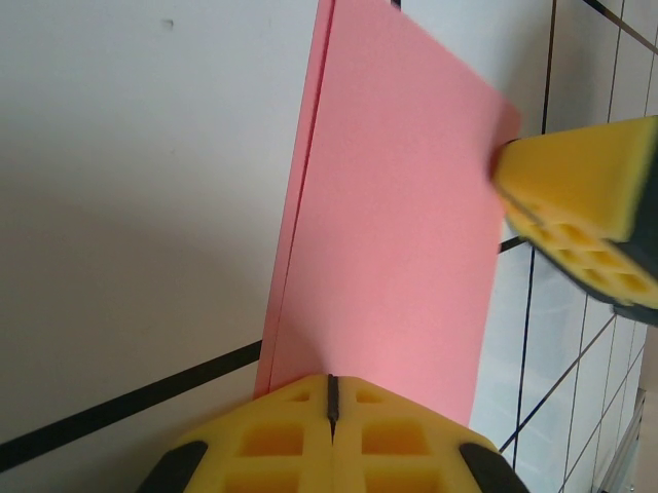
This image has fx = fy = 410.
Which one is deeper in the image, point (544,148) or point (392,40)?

Point (544,148)

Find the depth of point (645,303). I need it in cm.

13cm

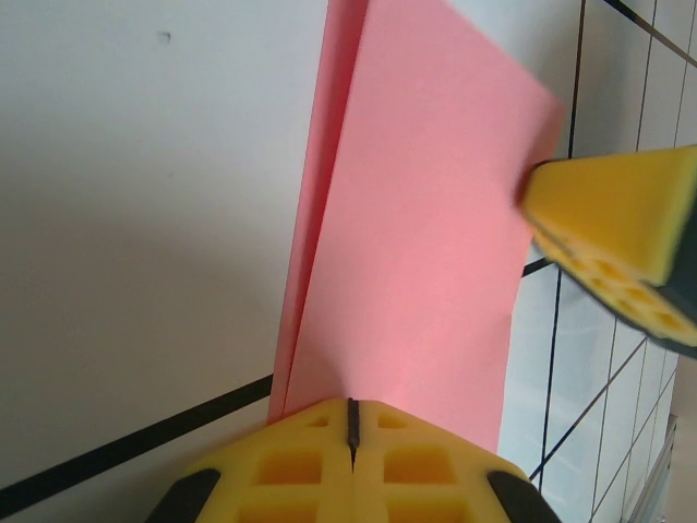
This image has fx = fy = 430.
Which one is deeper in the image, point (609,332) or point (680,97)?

Point (680,97)

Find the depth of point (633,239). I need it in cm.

11cm

